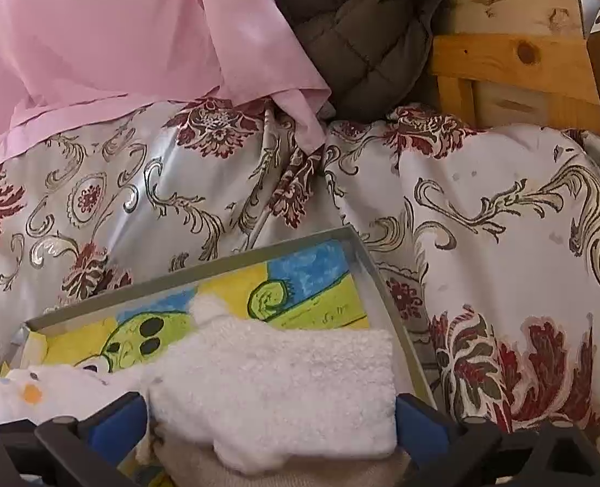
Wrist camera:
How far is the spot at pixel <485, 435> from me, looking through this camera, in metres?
0.077 m.

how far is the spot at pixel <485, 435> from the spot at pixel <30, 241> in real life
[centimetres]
51.4 cm.

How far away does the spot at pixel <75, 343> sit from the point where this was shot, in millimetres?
343 mm.

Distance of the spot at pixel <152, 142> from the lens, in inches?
18.4 in.

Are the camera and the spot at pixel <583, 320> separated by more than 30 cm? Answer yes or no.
No.

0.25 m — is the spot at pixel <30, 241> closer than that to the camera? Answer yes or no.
No.

